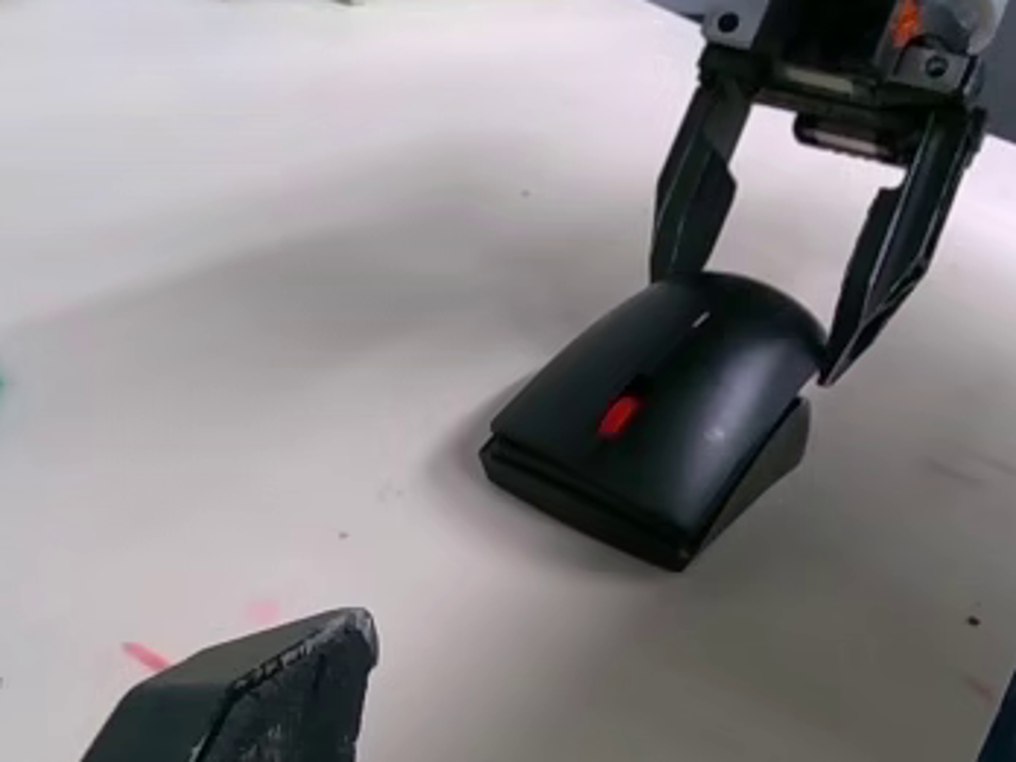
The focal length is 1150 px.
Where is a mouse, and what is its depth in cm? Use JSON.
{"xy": [664, 421], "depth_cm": 26.5}
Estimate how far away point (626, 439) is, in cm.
25.9
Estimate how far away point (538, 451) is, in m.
0.258
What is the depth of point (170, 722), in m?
0.070
